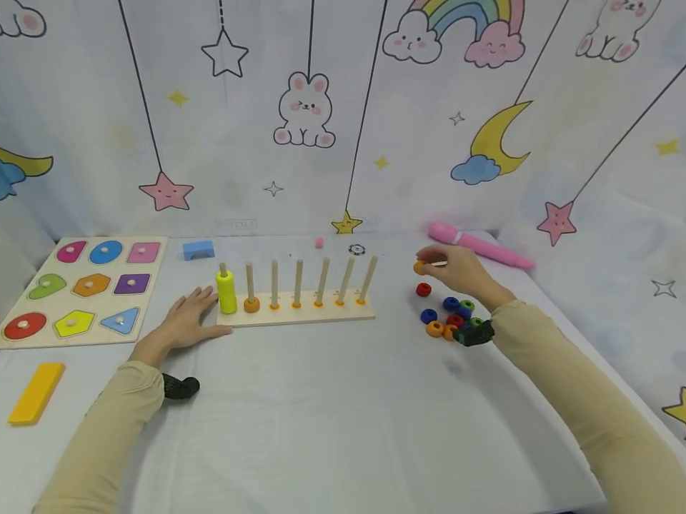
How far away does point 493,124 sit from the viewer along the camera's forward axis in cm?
69.2

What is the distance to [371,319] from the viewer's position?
63.5cm

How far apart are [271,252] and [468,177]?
18.70 inches

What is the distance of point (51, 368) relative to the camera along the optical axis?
1.495 feet

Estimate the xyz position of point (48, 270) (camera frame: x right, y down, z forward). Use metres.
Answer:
(-0.565, 0.028, 0.591)

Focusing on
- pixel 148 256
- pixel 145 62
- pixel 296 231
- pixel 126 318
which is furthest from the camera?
pixel 296 231

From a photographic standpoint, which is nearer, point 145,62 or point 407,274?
point 145,62

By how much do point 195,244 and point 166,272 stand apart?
86 mm

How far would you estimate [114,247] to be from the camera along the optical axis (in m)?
0.665

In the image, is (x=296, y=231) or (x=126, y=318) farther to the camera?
(x=296, y=231)

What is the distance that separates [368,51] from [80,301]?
0.678 metres

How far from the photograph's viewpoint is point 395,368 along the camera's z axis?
21.64 inches

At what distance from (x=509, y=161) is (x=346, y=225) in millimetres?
381

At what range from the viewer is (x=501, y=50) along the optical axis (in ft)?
1.938

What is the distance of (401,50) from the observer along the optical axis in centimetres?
55.1

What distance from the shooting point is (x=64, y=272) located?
0.592m

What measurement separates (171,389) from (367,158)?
573 mm

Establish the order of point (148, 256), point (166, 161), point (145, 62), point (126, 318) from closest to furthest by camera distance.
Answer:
1. point (145, 62)
2. point (126, 318)
3. point (166, 161)
4. point (148, 256)

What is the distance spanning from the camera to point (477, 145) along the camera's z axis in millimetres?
725

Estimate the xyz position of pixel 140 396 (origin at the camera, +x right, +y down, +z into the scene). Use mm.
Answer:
(-239, 184, 375)

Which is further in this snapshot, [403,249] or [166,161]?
[403,249]

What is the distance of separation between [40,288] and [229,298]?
0.362 metres

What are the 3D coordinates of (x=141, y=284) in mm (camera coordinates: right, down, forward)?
(-385, 59, 606)
